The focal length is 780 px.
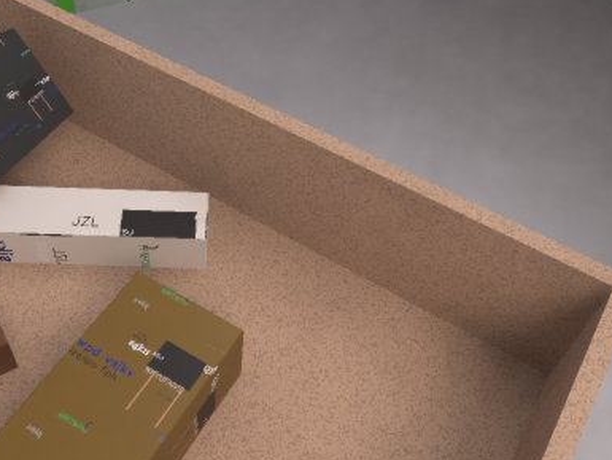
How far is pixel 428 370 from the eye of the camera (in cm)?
57.5

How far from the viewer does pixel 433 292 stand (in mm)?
585

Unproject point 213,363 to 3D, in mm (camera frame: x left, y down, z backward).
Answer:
(59, 84, -491)

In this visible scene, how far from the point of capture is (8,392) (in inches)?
20.84

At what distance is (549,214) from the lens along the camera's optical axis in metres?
0.680

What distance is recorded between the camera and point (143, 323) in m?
0.503

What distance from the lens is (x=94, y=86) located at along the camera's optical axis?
63.2 centimetres

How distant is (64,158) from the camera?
663mm

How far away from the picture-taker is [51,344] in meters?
0.555
